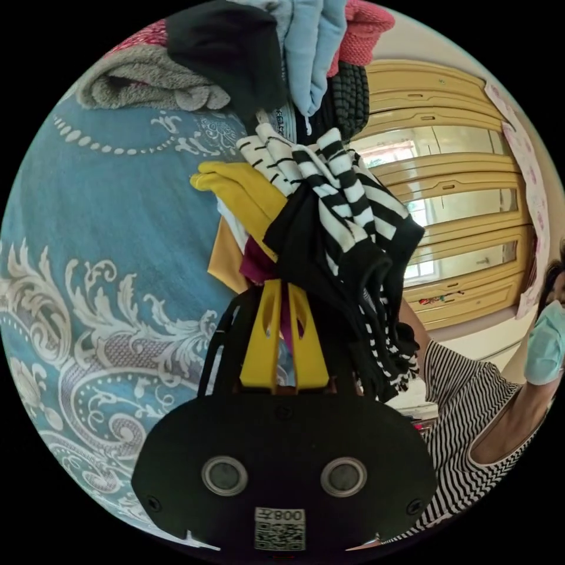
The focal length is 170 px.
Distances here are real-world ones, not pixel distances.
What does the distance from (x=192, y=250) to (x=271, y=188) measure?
89mm

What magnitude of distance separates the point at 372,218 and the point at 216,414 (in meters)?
0.12

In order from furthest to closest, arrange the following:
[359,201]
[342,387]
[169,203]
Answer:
[169,203] → [359,201] → [342,387]

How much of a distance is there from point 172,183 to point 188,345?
15.1cm

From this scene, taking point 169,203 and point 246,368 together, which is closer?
point 246,368

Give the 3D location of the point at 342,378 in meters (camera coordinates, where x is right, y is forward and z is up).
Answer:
(0.025, 0.062, -0.038)

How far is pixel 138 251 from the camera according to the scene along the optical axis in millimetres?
93

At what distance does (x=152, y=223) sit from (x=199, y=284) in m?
0.07

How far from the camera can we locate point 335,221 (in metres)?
0.09

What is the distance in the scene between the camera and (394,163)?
0.52 metres

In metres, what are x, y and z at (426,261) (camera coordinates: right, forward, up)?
(0.752, 0.686, 0.143)

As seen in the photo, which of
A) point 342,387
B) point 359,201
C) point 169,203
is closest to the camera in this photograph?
point 342,387

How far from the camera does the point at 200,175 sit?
12.4 cm

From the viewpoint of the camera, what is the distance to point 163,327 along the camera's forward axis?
0.10m

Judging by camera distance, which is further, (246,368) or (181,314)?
(181,314)

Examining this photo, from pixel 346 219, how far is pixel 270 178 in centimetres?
7.0

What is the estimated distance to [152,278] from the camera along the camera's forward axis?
0.10 meters

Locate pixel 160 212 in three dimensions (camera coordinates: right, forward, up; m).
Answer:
(-0.107, 0.111, 0.066)

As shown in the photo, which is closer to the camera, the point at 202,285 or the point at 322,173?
the point at 322,173

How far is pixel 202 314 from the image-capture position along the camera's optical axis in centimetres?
13.7

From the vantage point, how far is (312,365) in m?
0.07

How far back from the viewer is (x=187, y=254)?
0.13 metres

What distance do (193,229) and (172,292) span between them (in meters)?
0.06
